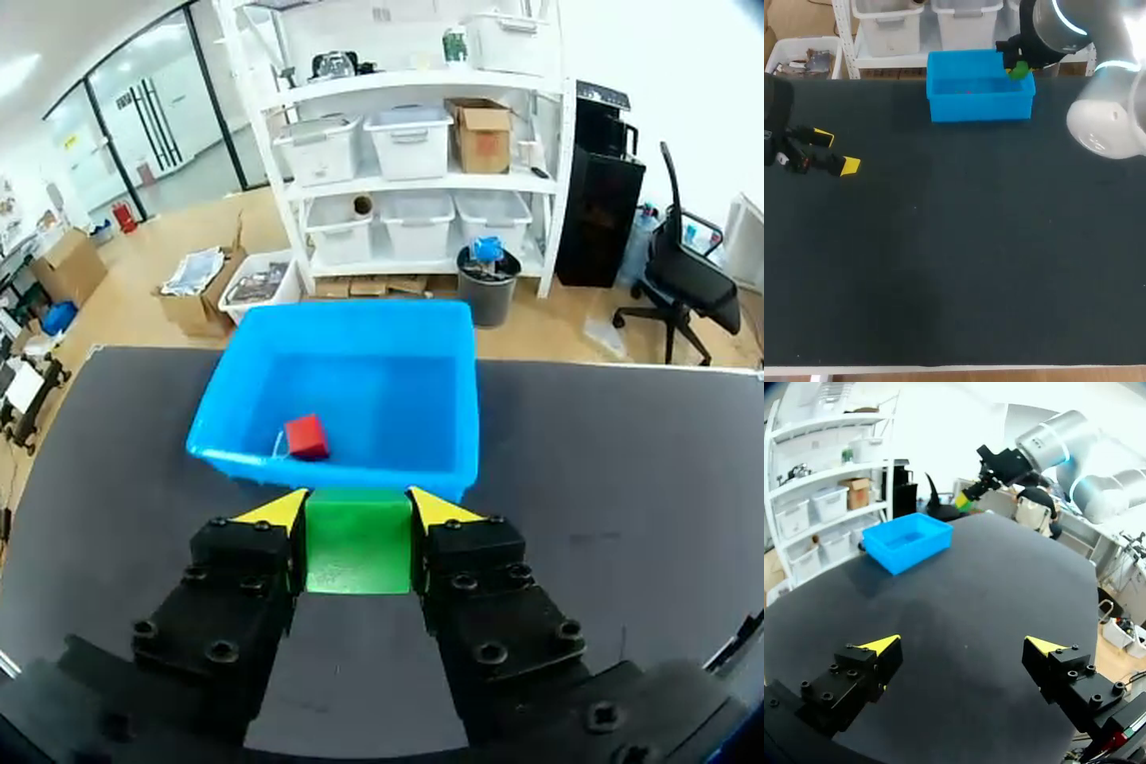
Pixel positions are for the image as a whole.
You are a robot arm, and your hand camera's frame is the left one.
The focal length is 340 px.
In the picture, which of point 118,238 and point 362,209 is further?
point 118,238

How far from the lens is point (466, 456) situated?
0.674ft

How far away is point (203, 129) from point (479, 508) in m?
3.623

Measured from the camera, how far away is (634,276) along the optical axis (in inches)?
51.70

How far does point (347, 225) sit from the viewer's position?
124.7 cm

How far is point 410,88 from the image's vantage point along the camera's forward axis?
3.502ft

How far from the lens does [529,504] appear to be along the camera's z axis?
0.804 ft

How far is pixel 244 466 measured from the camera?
23.6 cm

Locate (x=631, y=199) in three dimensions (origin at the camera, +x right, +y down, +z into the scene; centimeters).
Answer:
(106.4, -75.7, 97.3)

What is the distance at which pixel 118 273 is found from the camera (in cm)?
220.1

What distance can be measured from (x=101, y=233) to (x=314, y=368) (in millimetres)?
4344

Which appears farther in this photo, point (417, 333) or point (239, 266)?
point (239, 266)

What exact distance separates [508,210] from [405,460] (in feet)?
4.433

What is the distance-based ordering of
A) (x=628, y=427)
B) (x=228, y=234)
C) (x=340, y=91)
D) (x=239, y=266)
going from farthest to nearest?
(x=228, y=234)
(x=239, y=266)
(x=340, y=91)
(x=628, y=427)

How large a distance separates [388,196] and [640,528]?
4.668 ft

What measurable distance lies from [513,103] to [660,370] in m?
1.494

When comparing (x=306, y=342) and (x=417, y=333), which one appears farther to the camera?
(x=306, y=342)

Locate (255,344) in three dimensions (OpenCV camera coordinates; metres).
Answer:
(-0.135, -0.040, 0.342)

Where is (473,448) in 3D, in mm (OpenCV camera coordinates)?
(59, 43, 208)

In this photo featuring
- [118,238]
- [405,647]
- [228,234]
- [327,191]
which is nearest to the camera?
[405,647]

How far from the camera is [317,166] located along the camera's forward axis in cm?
103.0

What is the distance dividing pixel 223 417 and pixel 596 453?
0.345m

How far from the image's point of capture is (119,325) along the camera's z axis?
5.627ft
